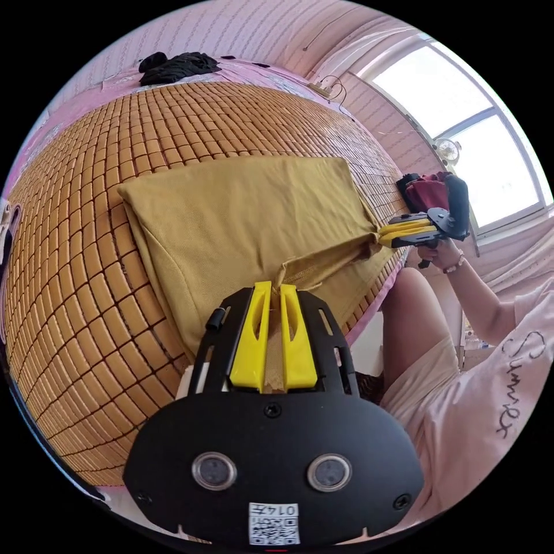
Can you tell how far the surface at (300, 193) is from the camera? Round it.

It's roughly 0.23m from the lens.

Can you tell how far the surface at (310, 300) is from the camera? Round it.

It's roughly 0.10m from the lens.

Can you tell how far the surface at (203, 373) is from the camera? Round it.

It's roughly 0.06m from the lens.

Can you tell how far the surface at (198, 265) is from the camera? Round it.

It's roughly 0.15m from the lens.

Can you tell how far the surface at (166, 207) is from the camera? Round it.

It's roughly 0.14m from the lens.

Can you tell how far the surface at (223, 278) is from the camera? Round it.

It's roughly 0.16m from the lens.

